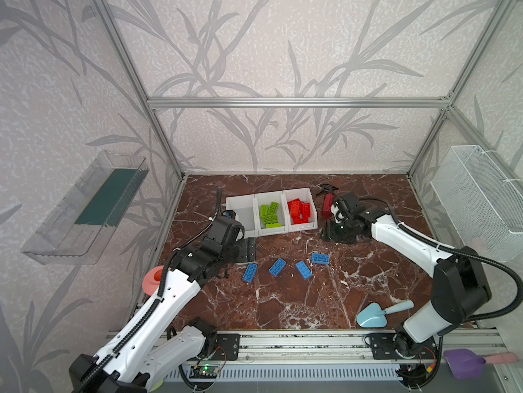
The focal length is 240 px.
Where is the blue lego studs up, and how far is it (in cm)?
(304, 271), 89.3 cm
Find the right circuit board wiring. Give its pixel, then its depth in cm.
(414, 376), 73.3 cm
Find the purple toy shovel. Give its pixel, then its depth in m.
(463, 364), 0.714 m
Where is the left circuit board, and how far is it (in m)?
(194, 371), 0.709 m
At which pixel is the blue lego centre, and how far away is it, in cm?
(276, 268), 89.6 cm
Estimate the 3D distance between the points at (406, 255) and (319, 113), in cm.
69.0
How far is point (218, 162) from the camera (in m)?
1.219
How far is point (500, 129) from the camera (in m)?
0.773
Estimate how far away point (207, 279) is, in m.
0.521
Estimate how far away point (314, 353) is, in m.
0.742
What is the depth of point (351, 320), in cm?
80.2
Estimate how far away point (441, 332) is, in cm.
56.2
